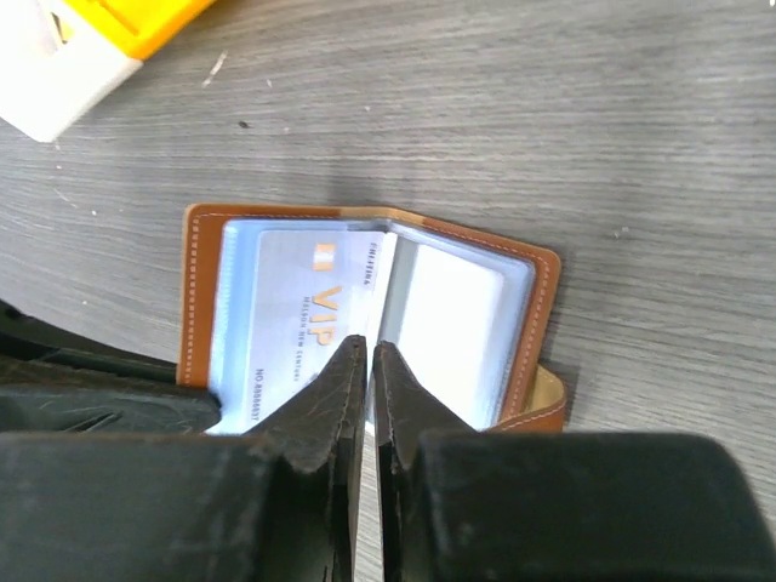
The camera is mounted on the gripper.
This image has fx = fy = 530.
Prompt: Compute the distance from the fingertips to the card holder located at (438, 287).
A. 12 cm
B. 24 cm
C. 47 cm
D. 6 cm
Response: D

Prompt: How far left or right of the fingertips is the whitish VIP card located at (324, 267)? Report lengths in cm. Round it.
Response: 2 cm to the left

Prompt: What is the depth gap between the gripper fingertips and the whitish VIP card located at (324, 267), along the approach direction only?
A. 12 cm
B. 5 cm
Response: B

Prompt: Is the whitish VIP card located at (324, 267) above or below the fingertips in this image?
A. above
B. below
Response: A

